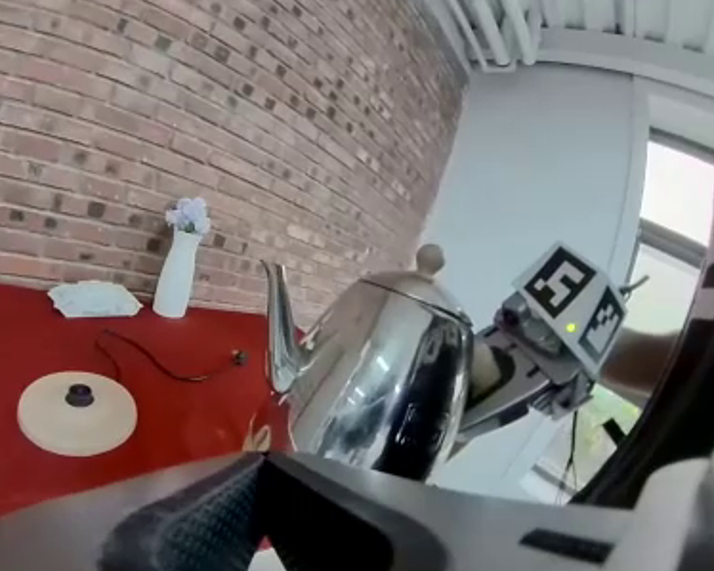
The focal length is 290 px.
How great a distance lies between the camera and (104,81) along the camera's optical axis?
43.0 cm

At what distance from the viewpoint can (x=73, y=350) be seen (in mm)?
326

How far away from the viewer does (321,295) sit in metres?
1.327

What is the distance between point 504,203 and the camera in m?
1.732

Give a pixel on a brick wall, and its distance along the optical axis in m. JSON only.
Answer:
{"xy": [84, 65], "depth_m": 0.380}

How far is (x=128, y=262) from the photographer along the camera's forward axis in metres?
0.614

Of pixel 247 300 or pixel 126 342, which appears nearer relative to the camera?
pixel 126 342

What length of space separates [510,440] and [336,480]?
1.754 metres

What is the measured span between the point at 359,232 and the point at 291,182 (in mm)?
484

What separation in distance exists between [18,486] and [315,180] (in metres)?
1.150

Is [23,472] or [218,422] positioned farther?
[218,422]

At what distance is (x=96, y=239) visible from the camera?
20.76 inches

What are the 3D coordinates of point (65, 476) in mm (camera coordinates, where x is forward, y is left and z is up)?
(153, 275, -198)

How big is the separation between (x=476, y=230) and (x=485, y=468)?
4.387 ft

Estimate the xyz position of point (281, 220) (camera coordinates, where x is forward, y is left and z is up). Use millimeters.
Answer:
(1005, 262, 238)

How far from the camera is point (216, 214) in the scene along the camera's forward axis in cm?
79.7

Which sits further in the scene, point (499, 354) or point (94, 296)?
point (94, 296)

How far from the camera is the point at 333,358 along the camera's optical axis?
0.611 ft
